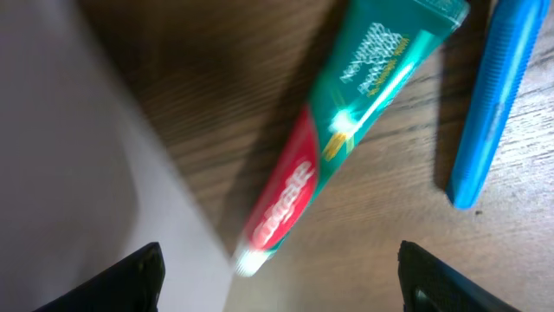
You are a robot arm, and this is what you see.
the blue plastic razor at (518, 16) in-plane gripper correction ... Right by 71 mm and up by 74 mm.
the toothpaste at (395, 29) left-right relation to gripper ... Right.
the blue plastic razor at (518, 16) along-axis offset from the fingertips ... 20 mm.
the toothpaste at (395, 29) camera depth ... 91 mm.
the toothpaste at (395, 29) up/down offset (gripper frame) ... Up by 70 mm.
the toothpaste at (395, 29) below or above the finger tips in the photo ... Above.
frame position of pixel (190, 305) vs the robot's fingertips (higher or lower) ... Lower.
